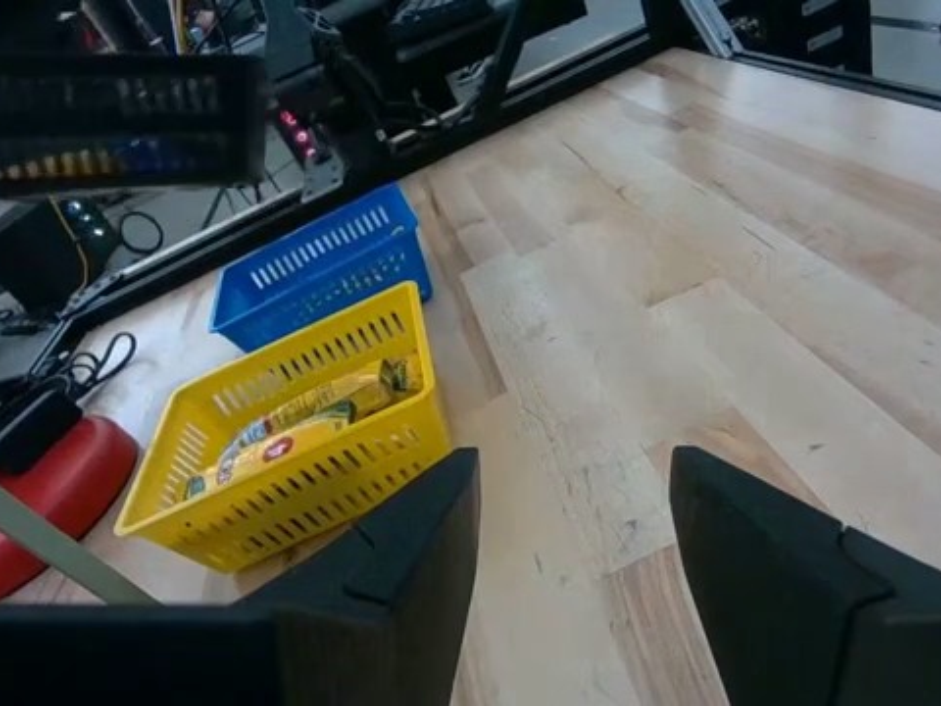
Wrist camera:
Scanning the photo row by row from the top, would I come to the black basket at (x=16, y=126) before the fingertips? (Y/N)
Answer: Y
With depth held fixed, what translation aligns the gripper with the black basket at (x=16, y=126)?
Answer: left 139 millimeters; up 57 millimeters
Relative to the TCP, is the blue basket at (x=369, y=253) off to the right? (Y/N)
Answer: N
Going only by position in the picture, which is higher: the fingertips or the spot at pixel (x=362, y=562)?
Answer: the fingertips
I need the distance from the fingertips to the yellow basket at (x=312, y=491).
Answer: around 209 millimeters
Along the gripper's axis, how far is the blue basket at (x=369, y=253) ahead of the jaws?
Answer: around 316 millimeters
